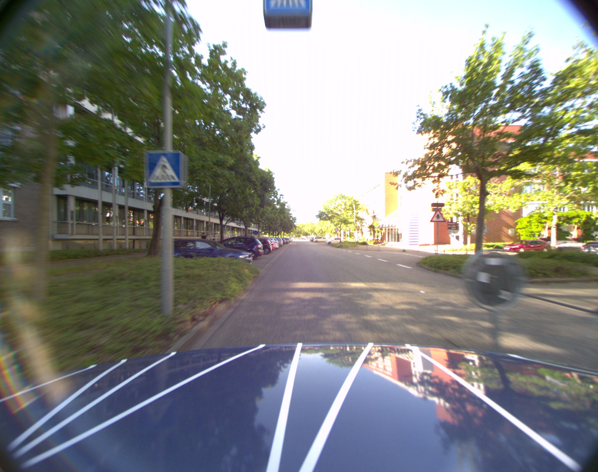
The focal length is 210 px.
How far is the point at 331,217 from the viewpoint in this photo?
3873 centimetres

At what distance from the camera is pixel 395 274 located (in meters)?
9.57

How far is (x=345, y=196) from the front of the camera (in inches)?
1579

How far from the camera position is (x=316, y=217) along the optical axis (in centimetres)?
4281

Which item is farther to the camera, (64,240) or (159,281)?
(64,240)

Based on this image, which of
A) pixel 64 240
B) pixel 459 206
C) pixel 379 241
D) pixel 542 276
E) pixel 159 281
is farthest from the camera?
pixel 379 241

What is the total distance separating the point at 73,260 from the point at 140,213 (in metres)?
14.3

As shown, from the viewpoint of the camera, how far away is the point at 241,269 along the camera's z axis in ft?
23.9

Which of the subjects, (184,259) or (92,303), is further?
(184,259)

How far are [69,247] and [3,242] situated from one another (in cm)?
374

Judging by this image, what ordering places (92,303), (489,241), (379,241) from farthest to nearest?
(379,241), (489,241), (92,303)

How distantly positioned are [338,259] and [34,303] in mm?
13942

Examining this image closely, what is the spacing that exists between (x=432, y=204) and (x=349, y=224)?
14749mm

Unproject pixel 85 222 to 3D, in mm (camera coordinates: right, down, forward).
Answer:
(-18224, -1373, 17825)

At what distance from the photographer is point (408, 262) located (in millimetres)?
14542

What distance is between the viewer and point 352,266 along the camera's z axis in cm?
1214

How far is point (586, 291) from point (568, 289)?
0.33 m

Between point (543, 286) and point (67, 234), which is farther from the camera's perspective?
point (67, 234)

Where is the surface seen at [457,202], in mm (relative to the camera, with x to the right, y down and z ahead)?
(20613, -4721, 27462)

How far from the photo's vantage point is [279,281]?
26.4 ft

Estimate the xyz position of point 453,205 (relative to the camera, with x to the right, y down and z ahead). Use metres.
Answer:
(19.92, -4.33, 27.25)

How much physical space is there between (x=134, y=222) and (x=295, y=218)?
107 feet

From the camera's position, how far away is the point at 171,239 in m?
29.3
